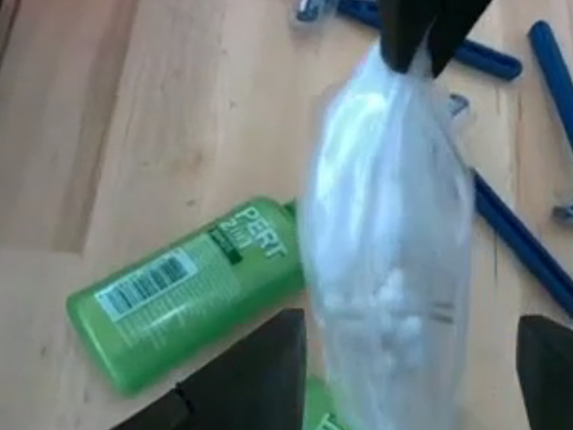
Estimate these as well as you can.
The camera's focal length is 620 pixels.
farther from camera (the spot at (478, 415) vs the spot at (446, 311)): the spot at (478, 415)
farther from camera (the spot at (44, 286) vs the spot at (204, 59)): the spot at (204, 59)
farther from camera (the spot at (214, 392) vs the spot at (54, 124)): the spot at (54, 124)
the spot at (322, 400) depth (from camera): 7.9 inches
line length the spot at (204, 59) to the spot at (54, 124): 2.6 inches
